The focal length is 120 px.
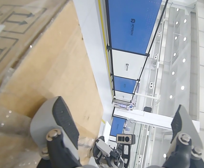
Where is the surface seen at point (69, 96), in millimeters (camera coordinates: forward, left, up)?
(136, 37, -14)

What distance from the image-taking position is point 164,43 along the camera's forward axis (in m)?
6.889

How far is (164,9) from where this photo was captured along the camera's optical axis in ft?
6.363

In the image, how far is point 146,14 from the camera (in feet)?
6.943

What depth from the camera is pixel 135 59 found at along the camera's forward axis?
319.2cm

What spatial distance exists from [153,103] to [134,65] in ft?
12.668

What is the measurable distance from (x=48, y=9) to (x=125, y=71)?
3.815 meters

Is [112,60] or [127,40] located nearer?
[127,40]

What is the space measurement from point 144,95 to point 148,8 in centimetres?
496.4

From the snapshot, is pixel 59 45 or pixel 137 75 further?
pixel 137 75

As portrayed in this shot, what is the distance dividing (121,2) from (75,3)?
98.9cm

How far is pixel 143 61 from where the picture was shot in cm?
315.8

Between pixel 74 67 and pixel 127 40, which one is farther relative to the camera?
pixel 127 40

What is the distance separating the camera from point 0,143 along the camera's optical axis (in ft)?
0.226

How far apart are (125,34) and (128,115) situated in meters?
4.631

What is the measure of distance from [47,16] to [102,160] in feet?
1.112

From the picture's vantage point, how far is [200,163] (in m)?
0.058

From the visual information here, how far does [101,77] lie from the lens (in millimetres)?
3382

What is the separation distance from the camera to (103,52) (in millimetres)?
2976

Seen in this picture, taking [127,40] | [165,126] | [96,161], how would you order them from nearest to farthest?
1. [96,161]
2. [127,40]
3. [165,126]

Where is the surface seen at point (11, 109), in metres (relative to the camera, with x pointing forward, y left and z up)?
(0.076, 0.056, -0.016)

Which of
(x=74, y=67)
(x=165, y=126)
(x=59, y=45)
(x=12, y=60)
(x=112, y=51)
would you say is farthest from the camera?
(x=165, y=126)

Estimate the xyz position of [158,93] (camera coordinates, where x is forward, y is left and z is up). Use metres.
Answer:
(6.305, -3.271, -0.536)
